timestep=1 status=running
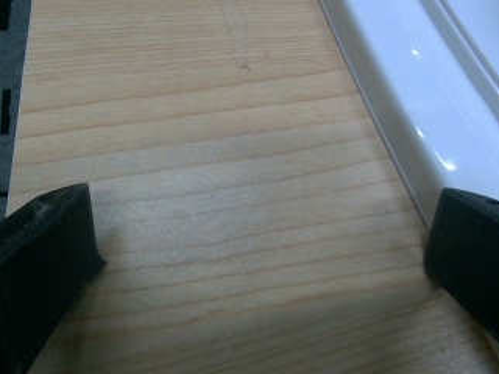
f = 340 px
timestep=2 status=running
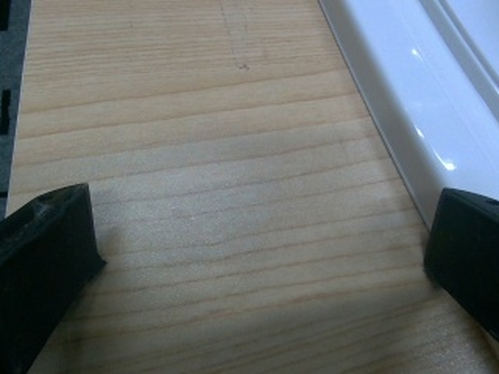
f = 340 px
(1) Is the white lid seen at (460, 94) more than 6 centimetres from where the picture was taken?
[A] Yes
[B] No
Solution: A
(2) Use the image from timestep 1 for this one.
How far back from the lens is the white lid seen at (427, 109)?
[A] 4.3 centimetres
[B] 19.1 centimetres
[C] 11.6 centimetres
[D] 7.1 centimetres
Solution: C
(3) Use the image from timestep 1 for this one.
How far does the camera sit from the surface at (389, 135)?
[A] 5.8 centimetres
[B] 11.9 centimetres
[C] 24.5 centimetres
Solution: B
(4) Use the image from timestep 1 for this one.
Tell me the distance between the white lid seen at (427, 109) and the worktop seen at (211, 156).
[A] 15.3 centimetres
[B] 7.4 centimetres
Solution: B
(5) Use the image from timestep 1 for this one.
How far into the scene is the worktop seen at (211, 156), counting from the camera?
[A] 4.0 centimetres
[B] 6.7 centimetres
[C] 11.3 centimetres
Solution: C
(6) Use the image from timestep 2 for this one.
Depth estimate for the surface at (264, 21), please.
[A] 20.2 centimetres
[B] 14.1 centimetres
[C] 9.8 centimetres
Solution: B
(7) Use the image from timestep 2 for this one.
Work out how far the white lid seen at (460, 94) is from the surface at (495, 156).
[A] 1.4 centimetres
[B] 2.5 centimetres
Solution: B
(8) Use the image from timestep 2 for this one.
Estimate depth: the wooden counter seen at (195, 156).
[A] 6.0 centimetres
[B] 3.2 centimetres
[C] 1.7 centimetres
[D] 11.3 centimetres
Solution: D
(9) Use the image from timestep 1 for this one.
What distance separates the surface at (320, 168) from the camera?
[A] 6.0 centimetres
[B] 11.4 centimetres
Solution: B
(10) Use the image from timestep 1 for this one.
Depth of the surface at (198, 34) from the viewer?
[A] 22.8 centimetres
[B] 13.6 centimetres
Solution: B
